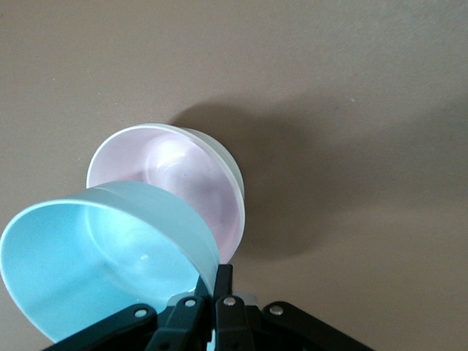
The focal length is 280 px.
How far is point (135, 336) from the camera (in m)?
0.102
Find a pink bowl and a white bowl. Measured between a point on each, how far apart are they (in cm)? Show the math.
Pink bowl: pixel (186, 183), depth ≈ 23.0 cm
White bowl: pixel (228, 163), depth ≈ 21.0 cm
Gap in the image plane ≈ 3.8 cm
Depth gap = 23.0 − 21.0 = 2.0 cm
Distance = √(gap in the image plane² + depth gap²) = √(3.8² + 2.0²) = 4.3 cm
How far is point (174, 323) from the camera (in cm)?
10.0
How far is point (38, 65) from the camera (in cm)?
25.0
